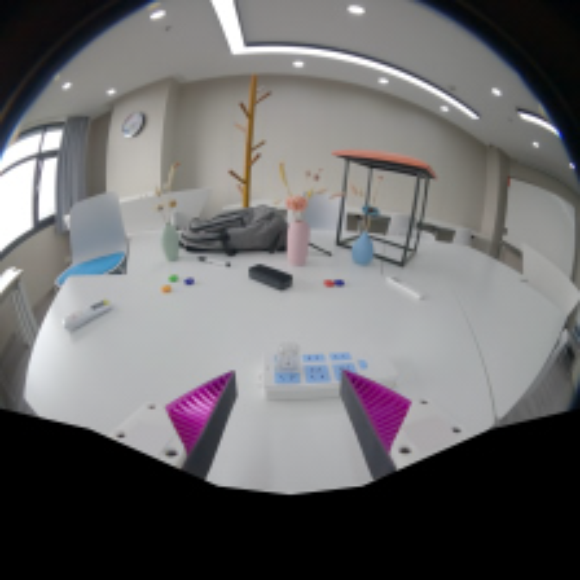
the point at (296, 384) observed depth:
30 cm
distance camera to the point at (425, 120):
224 cm
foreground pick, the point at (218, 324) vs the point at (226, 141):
The point at (218, 324)
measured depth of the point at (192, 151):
236 cm
